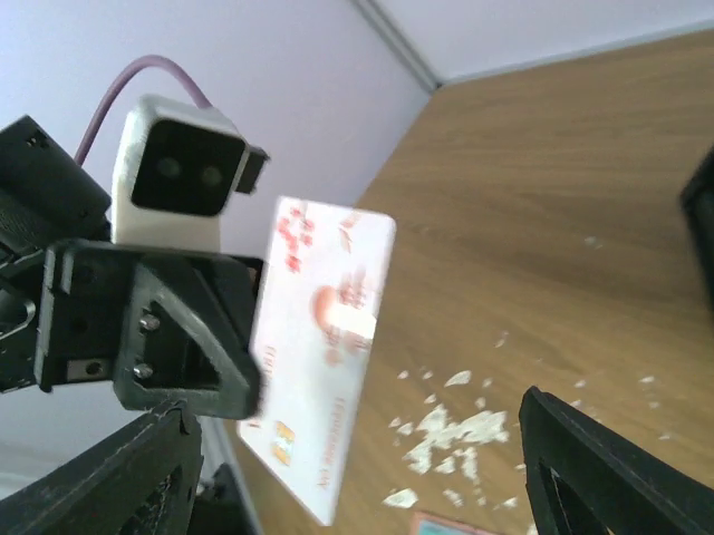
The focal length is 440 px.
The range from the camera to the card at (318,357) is 122 mm.
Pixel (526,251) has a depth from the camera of 445 mm.
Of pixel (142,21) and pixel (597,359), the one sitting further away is pixel (142,21).
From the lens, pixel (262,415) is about 140 mm away.
